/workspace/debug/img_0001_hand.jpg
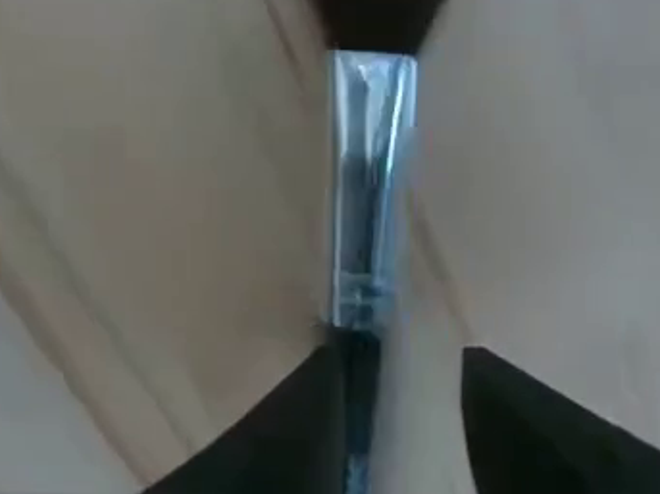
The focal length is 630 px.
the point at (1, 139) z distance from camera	10.1 centimeters
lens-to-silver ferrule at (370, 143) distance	10.5 centimeters
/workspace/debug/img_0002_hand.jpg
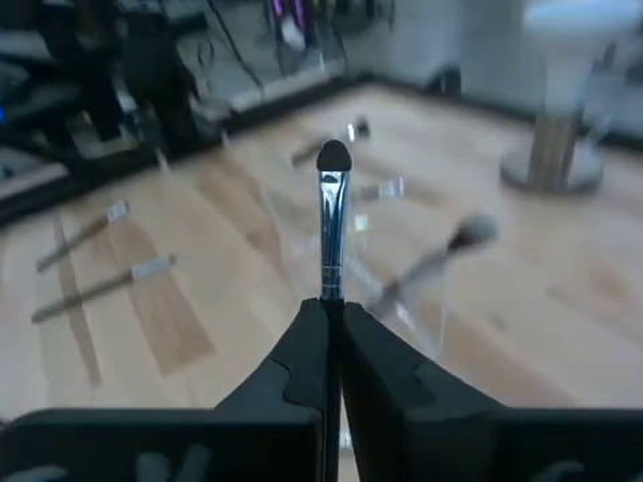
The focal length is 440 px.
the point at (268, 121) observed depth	73.4 centimeters
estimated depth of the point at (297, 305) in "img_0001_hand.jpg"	11.6 centimeters
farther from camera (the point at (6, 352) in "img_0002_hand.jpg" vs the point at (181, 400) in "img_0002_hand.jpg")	The point at (6, 352) in "img_0002_hand.jpg"
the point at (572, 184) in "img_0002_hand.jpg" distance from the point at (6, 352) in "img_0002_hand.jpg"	56.8 centimeters
